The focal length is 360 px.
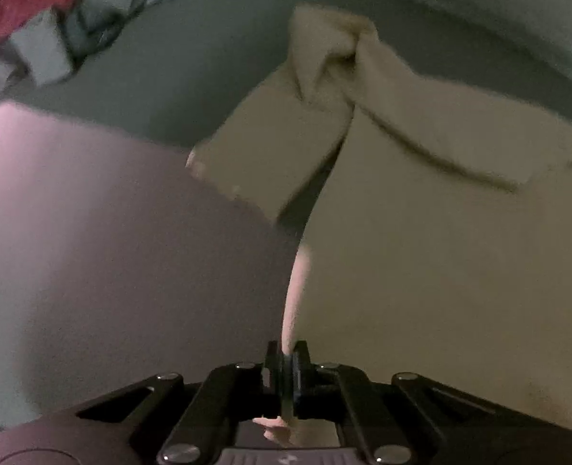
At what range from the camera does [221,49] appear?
1.154 ft

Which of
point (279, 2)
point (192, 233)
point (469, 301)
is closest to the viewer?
point (469, 301)

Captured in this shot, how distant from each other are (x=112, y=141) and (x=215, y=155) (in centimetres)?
9.7

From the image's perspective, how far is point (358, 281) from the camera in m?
0.19

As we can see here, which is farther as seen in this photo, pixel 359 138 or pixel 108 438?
pixel 359 138

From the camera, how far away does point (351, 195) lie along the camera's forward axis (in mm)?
223

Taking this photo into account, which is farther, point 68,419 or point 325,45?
point 325,45

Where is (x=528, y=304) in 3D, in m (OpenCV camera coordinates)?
(0.155, 0.042, 0.186)

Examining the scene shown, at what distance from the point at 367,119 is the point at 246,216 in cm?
12.4

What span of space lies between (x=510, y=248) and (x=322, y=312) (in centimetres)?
14.4

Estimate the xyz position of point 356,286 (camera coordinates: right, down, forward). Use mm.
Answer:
(38, 29, 187)

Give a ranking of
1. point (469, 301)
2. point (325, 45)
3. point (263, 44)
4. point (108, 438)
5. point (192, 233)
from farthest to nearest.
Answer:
point (263, 44) → point (325, 45) → point (192, 233) → point (469, 301) → point (108, 438)

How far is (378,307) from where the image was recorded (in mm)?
181

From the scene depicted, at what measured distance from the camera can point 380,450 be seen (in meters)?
0.06

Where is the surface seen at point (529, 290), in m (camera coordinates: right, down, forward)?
(0.160, 0.034, 0.192)

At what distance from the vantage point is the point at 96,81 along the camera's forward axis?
0.33m

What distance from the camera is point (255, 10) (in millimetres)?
414

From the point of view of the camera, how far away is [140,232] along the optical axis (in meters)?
0.23

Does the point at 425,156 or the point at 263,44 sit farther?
the point at 263,44

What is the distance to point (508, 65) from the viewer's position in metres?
0.39

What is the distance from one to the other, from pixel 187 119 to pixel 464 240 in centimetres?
23.5

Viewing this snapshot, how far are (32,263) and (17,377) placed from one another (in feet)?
0.27

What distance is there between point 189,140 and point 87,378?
7.52 inches
